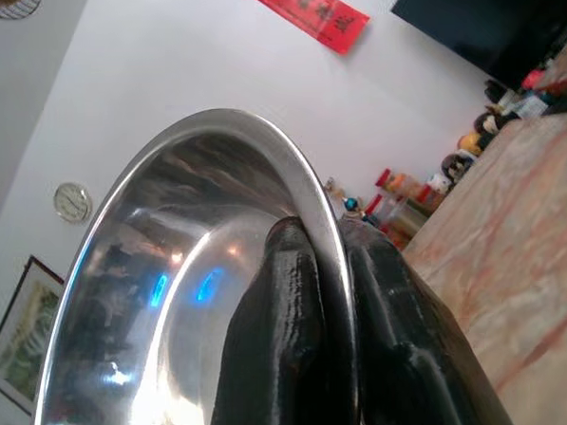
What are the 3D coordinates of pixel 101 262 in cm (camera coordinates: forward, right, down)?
(18.4, -8.7, 2.4)

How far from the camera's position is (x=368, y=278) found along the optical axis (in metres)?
0.067

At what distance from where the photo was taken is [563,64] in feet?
3.828

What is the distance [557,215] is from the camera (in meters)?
0.567

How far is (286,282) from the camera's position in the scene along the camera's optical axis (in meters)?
0.065

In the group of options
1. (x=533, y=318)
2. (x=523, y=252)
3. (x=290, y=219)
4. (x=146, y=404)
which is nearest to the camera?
(x=290, y=219)

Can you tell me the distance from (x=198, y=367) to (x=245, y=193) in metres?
0.081

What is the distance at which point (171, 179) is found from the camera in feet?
0.539

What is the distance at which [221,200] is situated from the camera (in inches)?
6.30

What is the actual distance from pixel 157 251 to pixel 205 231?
0.028 m

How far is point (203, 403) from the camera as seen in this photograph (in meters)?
0.161

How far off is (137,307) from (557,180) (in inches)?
27.92

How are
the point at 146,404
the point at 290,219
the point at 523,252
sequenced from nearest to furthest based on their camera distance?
the point at 290,219, the point at 146,404, the point at 523,252

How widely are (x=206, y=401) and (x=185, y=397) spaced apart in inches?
0.47

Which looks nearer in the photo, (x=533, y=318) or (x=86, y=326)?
(x=86, y=326)

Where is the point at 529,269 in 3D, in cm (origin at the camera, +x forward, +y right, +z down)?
(53.4, 34.6, 8.1)

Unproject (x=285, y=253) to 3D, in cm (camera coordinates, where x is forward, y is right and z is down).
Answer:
(7.1, 0.0, 0.8)

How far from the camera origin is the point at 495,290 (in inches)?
22.66

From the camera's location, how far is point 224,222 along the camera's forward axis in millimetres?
168

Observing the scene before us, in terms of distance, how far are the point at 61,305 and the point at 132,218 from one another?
0.176 ft

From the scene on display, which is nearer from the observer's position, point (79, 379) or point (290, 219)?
point (290, 219)

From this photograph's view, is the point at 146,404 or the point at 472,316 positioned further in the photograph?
the point at 472,316

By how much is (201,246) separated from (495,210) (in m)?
0.800
